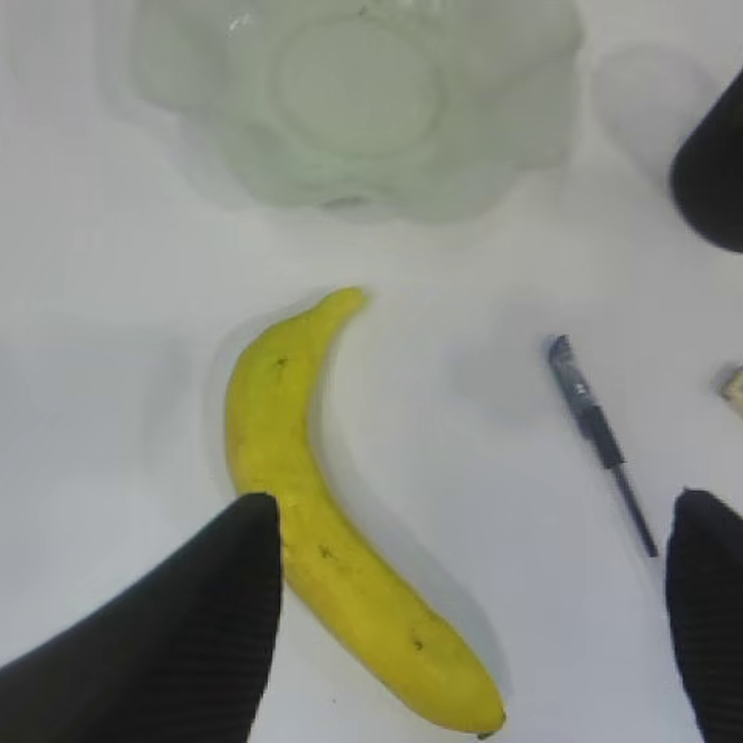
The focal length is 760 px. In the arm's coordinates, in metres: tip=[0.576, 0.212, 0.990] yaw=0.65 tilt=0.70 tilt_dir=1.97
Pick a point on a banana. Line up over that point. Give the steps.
Banana: pixel (345, 558)
Going straight down, the gripper lands at: (371, 578)
Offset right in the picture ≈ -0.010 m
Offset up in the picture ≈ 0.007 m
Picture right, in the arm's axes = (cos(yaw), sin(yaw)) = (cos(0.65), sin(0.65)) = (0.796, 0.605)
Picture up, in the arm's axes = (-sin(yaw), cos(yaw)) = (-0.605, 0.796)
Move = offset right × picture right + offset up × picture up = -0.010 × (0.796, 0.605) + 0.007 × (-0.605, 0.796) = (-0.012, 0.000) m
Target = tip + move = (0.576, 0.212) + (-0.012, 0.000) = (0.564, 0.212) m
Length of the move = √((-0.012)² + 0.000²) = 0.012 m
Lined up before moving (within 0.02 m)? 0.012 < 0.02, so yes
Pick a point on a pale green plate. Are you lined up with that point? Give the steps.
Pale green plate: pixel (352, 101)
Going straight down, the gripper lands at: (371, 578)
Offset right in the picture ≈ -0.016 m
Offset up in the picture ≈ 0.242 m
Picture right, in the arm's axes = (cos(yaw), sin(yaw)) = (cos(0.65), sin(0.65)) = (0.796, 0.605)
Picture up, in the arm's axes = (-sin(yaw), cos(yaw)) = (-0.605, 0.796)
Move = offset right × picture right + offset up × picture up = -0.016 × (0.796, 0.605) + 0.242 × (-0.605, 0.796) = (-0.159, 0.183) m
Target = tip + move = (0.576, 0.212) + (-0.159, 0.183) = (0.417, 0.395) m
Length of the move = √((-0.159)² + 0.183²) = 0.242 m
Lined up (within 0.02 m)? 0.242 ≥ 0.02, so no
